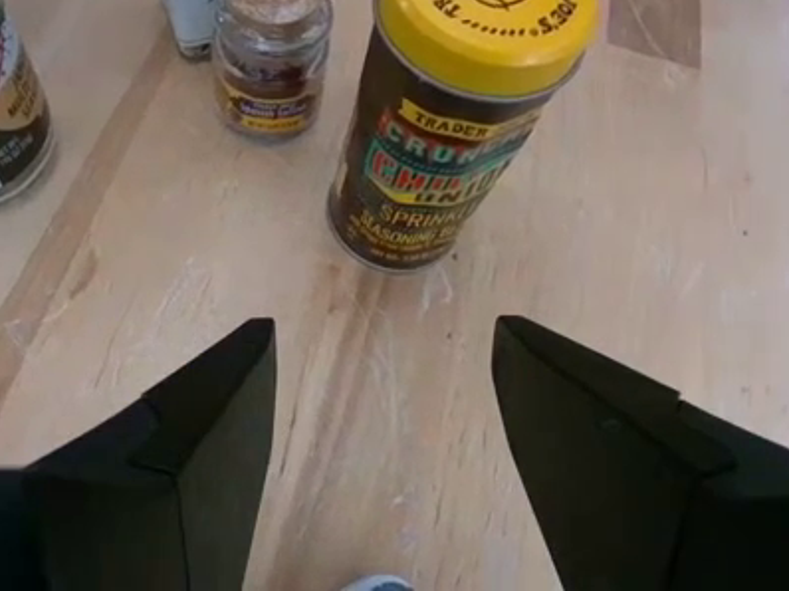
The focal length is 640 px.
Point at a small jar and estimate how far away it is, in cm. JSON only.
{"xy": [272, 4], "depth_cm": 20.1}
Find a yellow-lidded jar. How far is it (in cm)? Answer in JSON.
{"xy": [488, 6], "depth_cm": 13.8}
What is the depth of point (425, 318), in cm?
22.3
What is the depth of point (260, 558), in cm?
18.6
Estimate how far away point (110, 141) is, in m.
0.242
